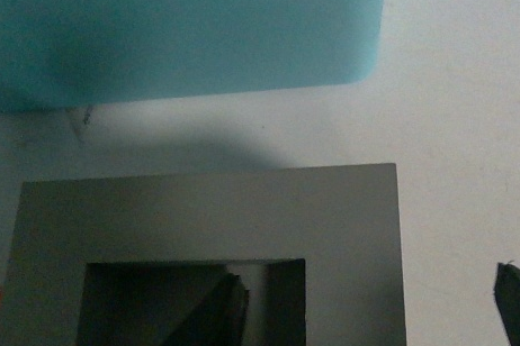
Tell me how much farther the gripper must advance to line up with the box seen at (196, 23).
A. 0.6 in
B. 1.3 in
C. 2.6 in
C
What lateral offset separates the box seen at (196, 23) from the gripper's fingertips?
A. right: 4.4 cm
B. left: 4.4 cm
B
